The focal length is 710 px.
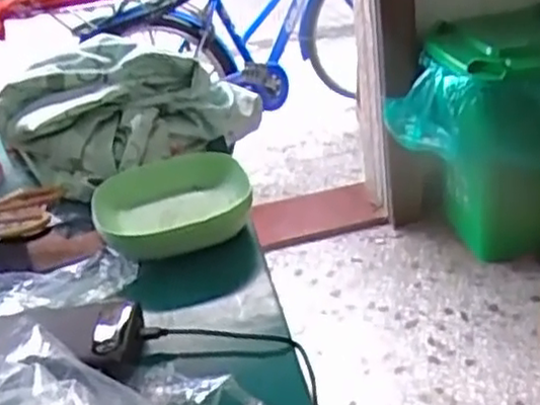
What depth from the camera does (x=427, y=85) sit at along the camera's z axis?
157.1 centimetres

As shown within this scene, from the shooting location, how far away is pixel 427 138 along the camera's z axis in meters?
1.581

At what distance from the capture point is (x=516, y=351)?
4.929 feet

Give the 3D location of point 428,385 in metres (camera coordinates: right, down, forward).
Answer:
(0.326, 0.378, 1.446)

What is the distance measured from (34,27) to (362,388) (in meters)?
1.124

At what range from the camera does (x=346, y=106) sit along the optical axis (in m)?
2.760

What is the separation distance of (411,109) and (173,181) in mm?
978

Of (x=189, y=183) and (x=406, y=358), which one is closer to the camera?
(x=189, y=183)

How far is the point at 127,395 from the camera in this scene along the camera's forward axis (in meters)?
0.479

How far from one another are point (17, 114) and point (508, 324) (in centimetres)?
118.1

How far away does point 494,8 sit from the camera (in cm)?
194.6

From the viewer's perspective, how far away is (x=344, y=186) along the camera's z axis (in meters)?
2.113

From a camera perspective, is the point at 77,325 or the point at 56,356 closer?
the point at 56,356

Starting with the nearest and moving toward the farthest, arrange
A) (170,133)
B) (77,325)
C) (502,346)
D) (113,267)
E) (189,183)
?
1. (77,325)
2. (113,267)
3. (189,183)
4. (170,133)
5. (502,346)

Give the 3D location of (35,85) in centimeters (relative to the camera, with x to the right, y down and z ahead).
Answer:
(-24.3, -12.5, 79.9)

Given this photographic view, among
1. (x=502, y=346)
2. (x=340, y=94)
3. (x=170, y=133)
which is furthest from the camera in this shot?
(x=340, y=94)

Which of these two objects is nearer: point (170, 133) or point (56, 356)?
point (56, 356)

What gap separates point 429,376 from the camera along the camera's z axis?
146.4cm

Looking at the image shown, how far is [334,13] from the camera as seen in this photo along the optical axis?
253.4 centimetres

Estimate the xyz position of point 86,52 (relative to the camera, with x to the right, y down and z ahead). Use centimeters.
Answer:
(-20.0, -16.8, 82.8)

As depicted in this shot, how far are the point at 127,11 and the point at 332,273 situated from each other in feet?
2.801

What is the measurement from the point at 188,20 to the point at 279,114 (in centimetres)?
81.6

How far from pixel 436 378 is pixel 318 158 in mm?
1026
